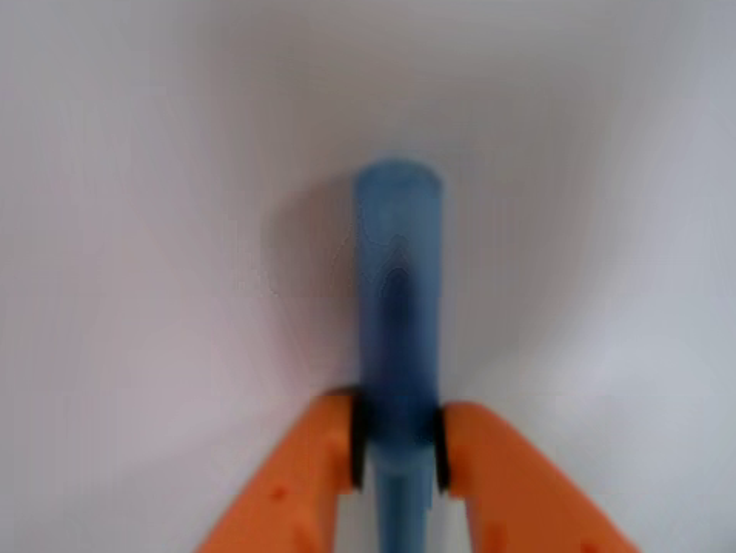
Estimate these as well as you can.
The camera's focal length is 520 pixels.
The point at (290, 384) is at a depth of 0.136 metres.
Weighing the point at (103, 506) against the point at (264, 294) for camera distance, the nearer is the point at (264, 294).
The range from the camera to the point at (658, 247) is 0.125 metres.
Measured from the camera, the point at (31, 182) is 0.110 metres away.
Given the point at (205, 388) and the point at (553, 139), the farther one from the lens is the point at (205, 388).
